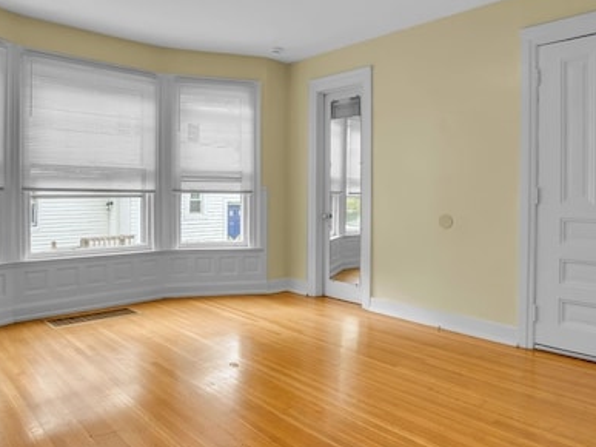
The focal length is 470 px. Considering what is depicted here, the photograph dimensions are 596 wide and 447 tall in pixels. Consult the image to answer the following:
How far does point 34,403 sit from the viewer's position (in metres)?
2.67

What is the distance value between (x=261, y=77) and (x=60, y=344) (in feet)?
12.6

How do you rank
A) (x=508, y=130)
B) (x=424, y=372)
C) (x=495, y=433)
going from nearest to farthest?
(x=495, y=433) < (x=424, y=372) < (x=508, y=130)

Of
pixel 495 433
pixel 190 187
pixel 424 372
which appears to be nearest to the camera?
pixel 495 433

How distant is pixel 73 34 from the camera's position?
14.6ft

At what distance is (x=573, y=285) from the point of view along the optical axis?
4026 mm

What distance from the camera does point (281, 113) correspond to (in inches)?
237

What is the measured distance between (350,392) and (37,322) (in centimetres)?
299

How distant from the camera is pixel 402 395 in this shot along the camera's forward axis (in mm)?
3155

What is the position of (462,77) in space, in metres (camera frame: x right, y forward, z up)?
(1.47, 4.50, 1.34)

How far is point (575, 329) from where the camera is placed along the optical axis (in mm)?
4032

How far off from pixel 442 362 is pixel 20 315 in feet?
12.2

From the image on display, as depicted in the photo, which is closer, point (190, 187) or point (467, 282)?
point (467, 282)

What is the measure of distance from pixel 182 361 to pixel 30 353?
46.9 inches

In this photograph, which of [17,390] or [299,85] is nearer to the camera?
[17,390]

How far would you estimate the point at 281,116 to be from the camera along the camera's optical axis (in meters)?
6.03

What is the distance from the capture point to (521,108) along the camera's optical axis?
4.14 m

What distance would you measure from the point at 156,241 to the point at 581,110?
4.23 metres

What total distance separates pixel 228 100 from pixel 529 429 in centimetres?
440

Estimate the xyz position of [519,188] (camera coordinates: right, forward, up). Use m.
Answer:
(1.78, 4.19, 0.30)

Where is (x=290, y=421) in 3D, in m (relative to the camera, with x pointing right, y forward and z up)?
(-0.06, 2.69, -1.08)

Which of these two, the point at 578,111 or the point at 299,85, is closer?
the point at 578,111

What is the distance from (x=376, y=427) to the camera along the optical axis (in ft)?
8.87
